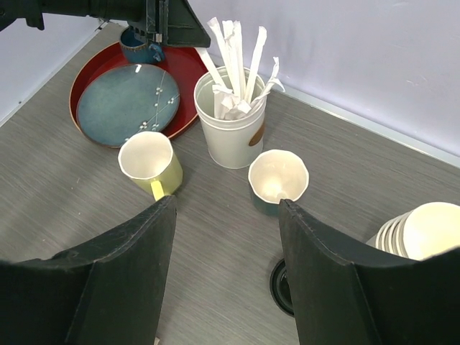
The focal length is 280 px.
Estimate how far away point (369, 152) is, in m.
0.524
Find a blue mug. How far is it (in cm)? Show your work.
Pixel: (136, 52)
Endpoints: (119, 39), (158, 62)
Size in the image = sqrt((158 - 119)**2 + (62 - 39)**2) = 45 px
Real size ~ 9.4 cm
Depth = focal length * real size / size in the image = 280 * 9.4 / 45 = 58.5 cm
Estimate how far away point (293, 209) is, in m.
0.122
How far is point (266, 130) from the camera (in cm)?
55.7
